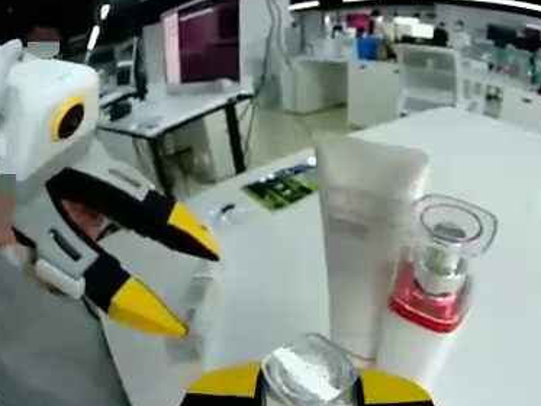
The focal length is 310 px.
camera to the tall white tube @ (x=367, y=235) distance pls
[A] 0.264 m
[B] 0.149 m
B
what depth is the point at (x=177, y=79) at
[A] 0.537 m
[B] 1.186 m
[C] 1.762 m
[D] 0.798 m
D
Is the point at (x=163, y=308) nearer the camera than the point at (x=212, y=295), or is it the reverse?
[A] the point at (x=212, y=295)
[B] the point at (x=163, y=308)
B
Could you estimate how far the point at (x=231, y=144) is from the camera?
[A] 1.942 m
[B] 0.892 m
B
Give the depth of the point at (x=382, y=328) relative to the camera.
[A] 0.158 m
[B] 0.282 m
A
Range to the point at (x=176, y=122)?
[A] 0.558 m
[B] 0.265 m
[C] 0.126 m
A
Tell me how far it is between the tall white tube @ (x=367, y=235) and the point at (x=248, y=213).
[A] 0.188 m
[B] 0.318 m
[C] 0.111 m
B
